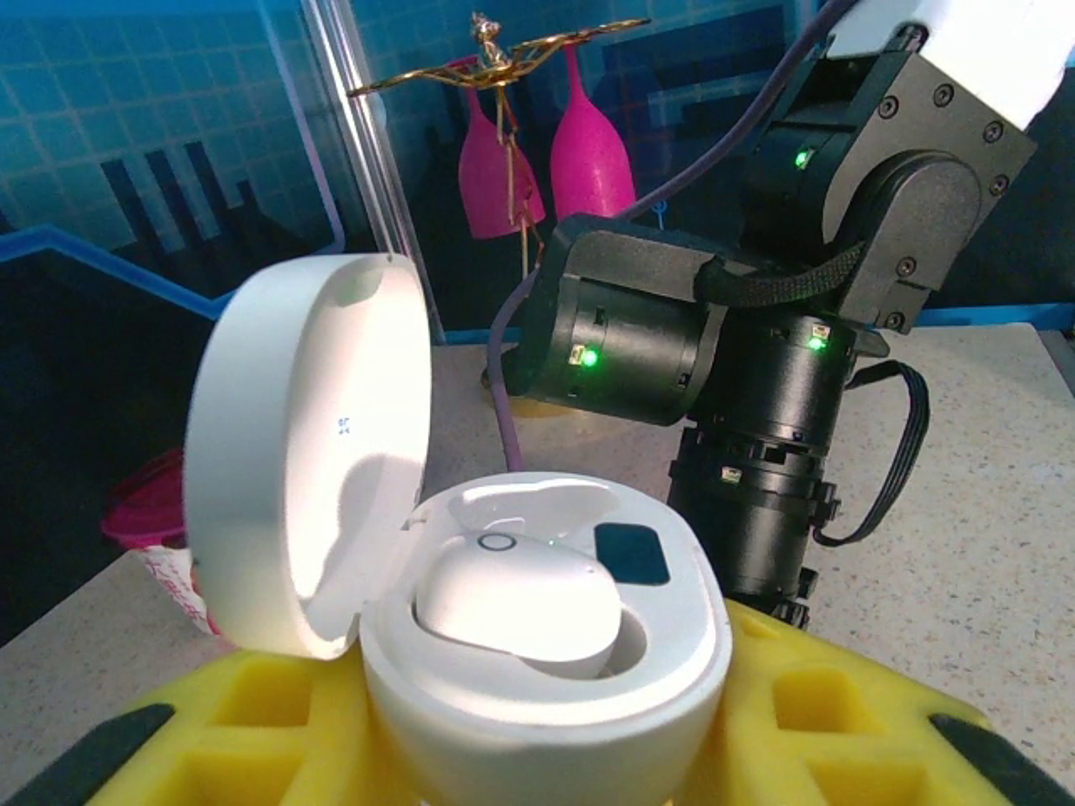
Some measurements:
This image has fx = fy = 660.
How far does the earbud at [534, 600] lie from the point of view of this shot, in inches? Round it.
~3 in.
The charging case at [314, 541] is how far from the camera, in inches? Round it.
~3 in.
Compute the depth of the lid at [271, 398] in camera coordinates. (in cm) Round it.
~6 cm.
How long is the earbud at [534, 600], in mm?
~23 mm.
